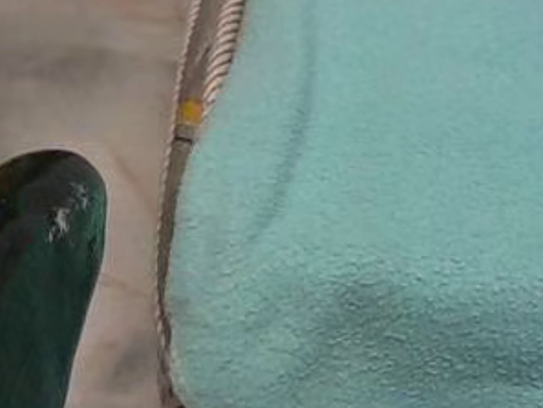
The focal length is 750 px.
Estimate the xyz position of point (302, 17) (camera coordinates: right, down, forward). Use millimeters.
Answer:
(13, -76, 296)

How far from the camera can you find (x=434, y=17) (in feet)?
0.98

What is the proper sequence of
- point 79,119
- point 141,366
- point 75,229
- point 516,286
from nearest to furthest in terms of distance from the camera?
point 75,229 < point 516,286 < point 141,366 < point 79,119

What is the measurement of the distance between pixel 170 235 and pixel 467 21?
0.485 feet

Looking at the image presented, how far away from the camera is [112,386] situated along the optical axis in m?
0.67

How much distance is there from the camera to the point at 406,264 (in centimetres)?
22.5

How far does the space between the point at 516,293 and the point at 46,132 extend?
0.72m

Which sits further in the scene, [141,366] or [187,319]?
[141,366]

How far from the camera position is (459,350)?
0.22 metres

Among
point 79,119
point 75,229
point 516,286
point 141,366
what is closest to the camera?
point 75,229

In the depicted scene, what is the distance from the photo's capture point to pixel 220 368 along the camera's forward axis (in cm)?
22.5

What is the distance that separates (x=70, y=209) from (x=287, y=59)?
202mm

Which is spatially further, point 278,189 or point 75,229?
point 278,189

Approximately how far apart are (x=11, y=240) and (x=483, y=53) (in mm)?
245

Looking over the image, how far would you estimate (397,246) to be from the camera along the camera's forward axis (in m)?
0.23

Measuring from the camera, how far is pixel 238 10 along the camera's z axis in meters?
0.32

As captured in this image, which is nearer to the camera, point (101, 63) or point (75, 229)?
point (75, 229)

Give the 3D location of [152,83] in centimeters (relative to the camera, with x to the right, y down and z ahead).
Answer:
(-14.3, -14.6, 88.9)

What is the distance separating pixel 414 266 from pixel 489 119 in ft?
0.23

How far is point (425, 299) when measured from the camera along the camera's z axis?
222 mm

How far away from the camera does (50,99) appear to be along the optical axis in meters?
0.88

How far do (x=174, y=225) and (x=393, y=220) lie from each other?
7.3 cm

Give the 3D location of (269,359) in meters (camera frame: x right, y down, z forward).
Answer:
(0.000, 0.046, 0.224)
